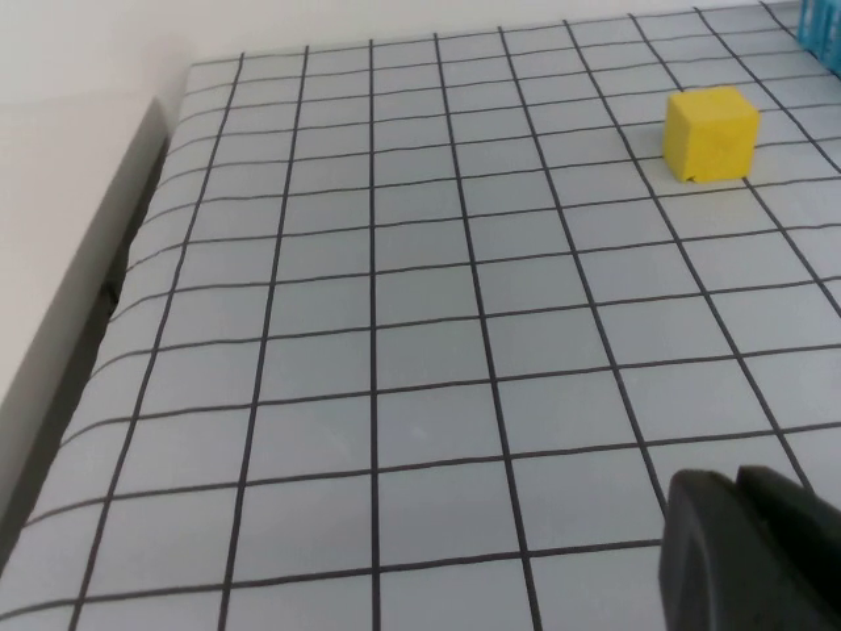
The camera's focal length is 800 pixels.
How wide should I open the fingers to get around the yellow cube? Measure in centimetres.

4.7 centimetres

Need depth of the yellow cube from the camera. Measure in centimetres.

40.7 centimetres

